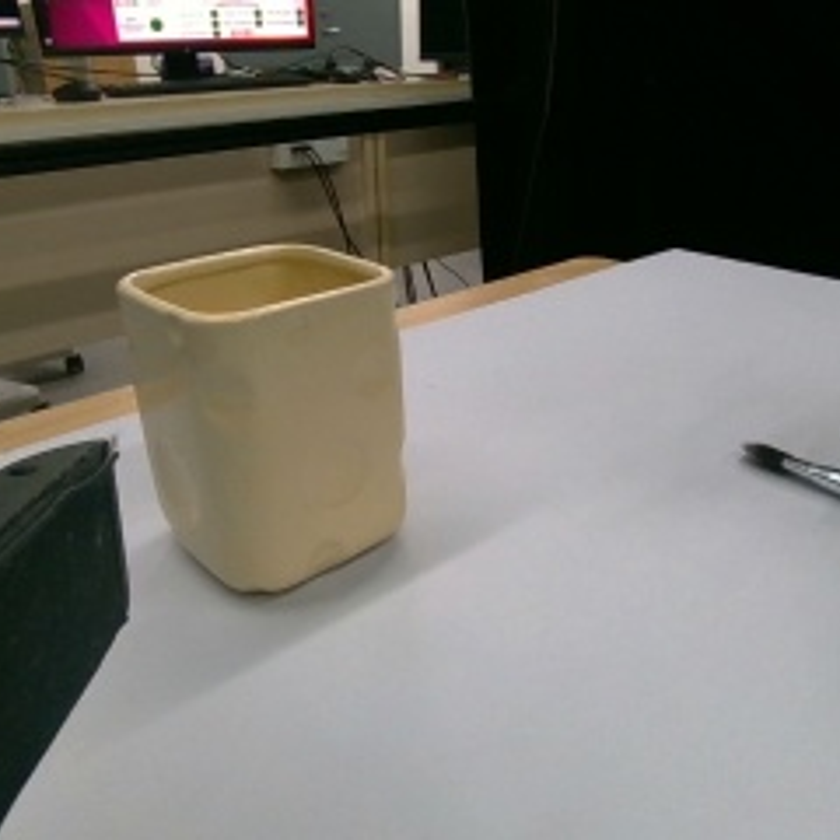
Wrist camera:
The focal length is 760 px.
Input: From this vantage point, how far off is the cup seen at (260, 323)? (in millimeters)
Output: approximately 230 millimeters
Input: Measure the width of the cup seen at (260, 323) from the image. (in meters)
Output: approximately 0.094 meters
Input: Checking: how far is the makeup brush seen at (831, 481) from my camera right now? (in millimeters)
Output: approximately 326 millimeters
